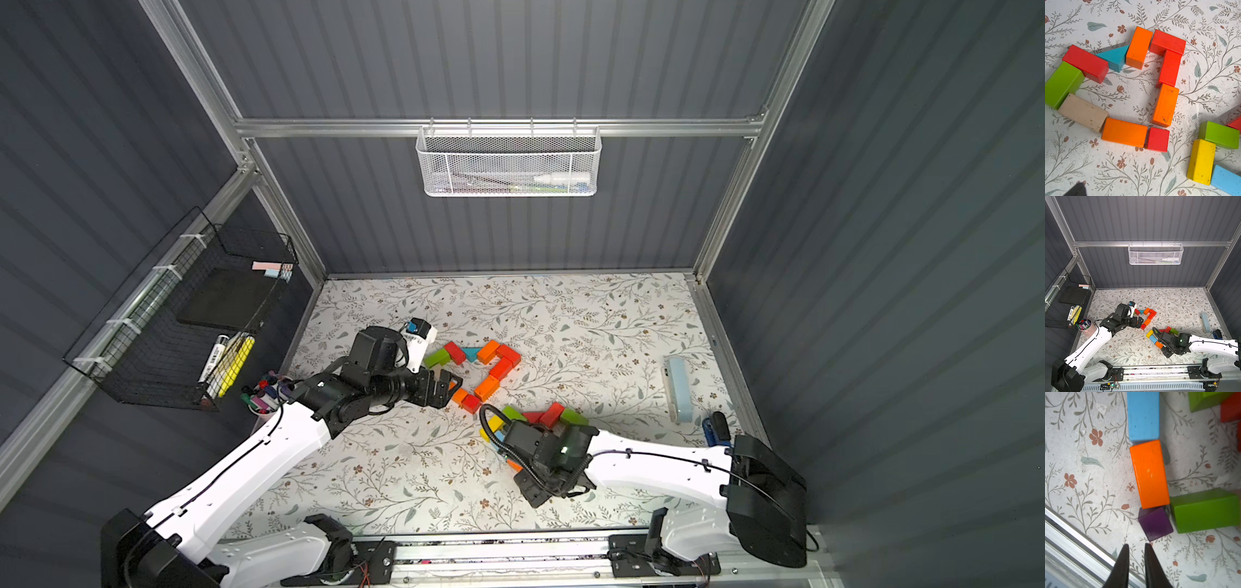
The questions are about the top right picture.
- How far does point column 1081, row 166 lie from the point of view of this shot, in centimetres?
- 26.3 cm
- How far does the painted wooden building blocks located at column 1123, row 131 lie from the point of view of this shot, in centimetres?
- 25.1 cm
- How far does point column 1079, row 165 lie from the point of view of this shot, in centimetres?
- 26.3 cm
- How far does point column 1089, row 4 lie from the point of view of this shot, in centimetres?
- 33.4 cm
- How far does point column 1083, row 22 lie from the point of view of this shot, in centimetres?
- 32.3 cm
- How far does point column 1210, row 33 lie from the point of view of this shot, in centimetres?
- 34.8 cm
